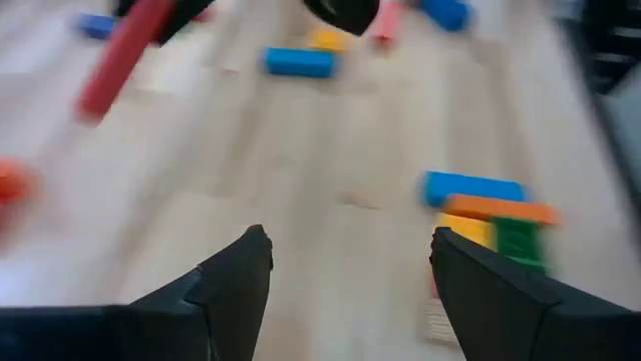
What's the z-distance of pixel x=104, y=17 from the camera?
About 38.0 cm from the camera.
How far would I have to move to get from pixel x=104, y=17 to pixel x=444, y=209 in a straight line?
Estimated: 42.9 cm.
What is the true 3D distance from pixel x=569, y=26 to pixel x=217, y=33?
~43.2 cm
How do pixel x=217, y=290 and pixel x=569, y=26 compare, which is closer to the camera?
Pixel x=217, y=290 is closest.
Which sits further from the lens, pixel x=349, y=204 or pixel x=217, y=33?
That's pixel x=217, y=33.
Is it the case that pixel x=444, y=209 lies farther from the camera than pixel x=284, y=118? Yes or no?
No.
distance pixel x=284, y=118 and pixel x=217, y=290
Around 26.0 cm, point to point.
